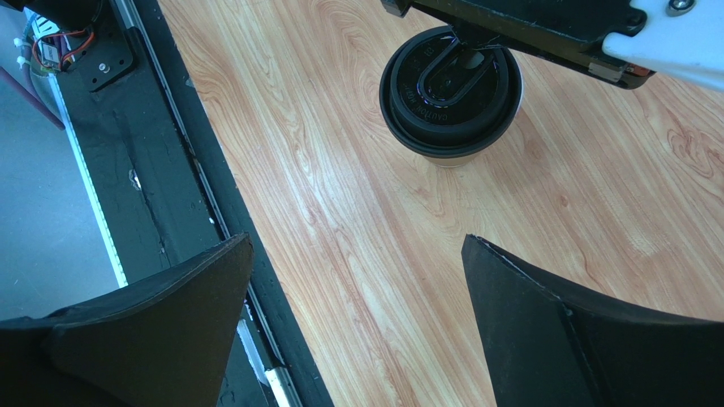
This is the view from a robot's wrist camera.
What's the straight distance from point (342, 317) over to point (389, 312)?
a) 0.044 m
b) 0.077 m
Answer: a
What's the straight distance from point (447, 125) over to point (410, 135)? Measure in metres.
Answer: 0.026 m.
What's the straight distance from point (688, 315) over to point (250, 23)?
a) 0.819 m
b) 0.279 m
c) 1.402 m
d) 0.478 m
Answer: d
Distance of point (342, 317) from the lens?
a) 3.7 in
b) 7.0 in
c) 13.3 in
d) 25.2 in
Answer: c
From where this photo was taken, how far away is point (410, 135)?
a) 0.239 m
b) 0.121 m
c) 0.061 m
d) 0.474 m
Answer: a
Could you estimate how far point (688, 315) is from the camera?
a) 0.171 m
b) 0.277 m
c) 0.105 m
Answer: b
